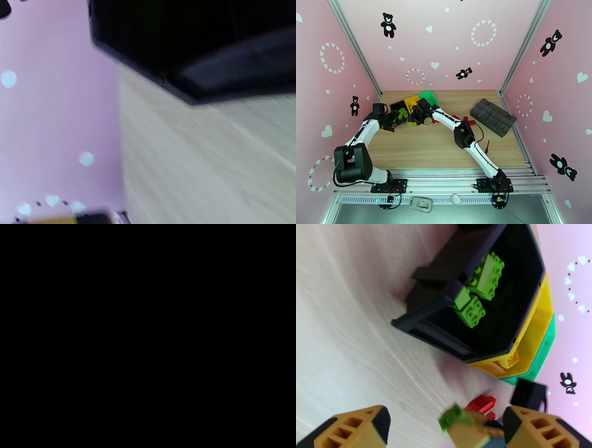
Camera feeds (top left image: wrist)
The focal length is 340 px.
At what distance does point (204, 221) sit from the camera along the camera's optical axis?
0.255 m

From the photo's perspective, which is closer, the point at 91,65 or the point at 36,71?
the point at 36,71

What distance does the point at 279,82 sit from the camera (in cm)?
10.6

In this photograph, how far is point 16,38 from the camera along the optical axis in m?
0.387

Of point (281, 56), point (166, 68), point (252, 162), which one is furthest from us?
point (252, 162)

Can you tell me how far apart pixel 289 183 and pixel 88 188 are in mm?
414

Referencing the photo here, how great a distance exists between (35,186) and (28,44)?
0.702 feet

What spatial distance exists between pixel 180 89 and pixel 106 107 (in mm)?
325

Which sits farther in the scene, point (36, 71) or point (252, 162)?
point (36, 71)

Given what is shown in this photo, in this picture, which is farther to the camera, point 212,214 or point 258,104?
point 212,214

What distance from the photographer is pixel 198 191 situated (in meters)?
0.255

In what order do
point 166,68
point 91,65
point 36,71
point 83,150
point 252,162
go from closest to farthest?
point 166,68 < point 252,162 < point 36,71 < point 91,65 < point 83,150

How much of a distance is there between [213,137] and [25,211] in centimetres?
39.1

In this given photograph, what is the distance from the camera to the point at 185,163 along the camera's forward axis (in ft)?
0.883

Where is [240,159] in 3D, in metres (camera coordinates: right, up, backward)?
(0.056, -0.029, -0.196)

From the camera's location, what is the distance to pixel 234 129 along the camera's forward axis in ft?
0.647

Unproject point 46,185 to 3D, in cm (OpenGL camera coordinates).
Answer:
(-16.0, -10.6, -49.1)

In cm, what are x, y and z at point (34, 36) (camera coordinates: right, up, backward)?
(-14.6, 9.7, -39.5)

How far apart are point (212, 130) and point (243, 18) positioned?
0.083 meters

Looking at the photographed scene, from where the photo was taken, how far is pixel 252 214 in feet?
0.628

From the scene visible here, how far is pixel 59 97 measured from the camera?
0.443m

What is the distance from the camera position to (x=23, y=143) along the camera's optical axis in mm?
449

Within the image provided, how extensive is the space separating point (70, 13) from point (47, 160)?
0.211 metres
